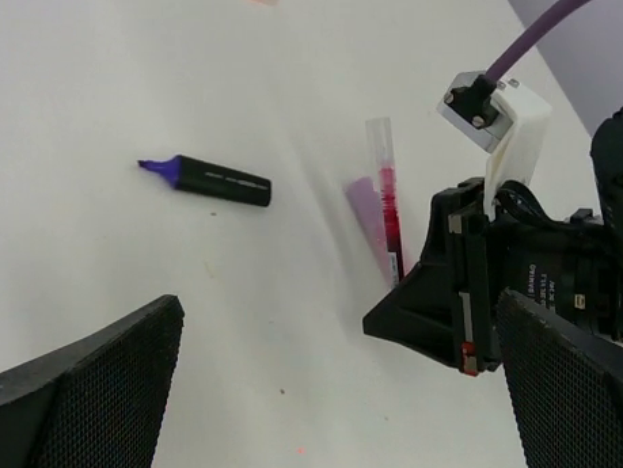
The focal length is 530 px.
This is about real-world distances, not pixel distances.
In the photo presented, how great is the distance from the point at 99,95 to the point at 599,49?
0.69 m

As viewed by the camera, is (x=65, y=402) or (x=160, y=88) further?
(x=160, y=88)

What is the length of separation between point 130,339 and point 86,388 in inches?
0.81

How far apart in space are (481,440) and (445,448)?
0.04 metres

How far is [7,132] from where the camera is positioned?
0.36 m

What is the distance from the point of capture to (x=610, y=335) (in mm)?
237

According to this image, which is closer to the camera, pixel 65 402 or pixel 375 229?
pixel 65 402

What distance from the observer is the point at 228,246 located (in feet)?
1.29

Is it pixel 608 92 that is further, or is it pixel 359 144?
pixel 608 92

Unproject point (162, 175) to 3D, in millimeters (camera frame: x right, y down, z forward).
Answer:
(-106, -42, 388)

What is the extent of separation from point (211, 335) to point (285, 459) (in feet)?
0.31

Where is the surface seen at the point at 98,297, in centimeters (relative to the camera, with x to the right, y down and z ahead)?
(-13.2, 4.0, 33.7)

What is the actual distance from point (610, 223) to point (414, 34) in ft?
1.59

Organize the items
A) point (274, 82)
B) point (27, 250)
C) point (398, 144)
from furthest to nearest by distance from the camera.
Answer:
point (398, 144)
point (274, 82)
point (27, 250)

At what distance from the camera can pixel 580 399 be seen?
94mm

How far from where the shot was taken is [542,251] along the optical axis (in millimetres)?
251

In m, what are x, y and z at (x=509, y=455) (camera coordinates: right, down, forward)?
(0.160, 0.178, 0.417)

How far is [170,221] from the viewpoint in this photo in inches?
15.00

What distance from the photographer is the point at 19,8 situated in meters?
0.41

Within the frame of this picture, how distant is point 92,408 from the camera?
10.0cm

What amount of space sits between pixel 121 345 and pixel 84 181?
0.28 metres

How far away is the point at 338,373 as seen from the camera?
0.38 metres

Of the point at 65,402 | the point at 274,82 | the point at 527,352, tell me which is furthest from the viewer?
the point at 274,82
